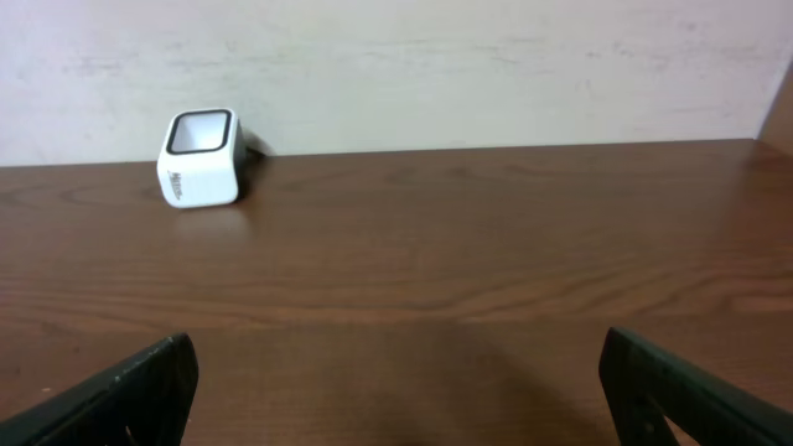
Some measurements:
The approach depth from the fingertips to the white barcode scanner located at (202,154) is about 15.2 inches.
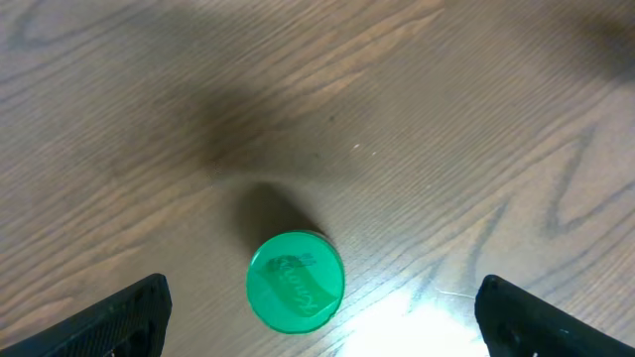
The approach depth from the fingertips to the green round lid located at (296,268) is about 3.6 inches.
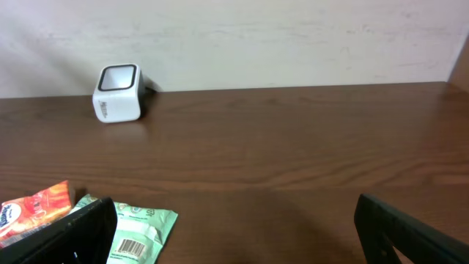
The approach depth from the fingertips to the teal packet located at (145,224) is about 4.6 inches.
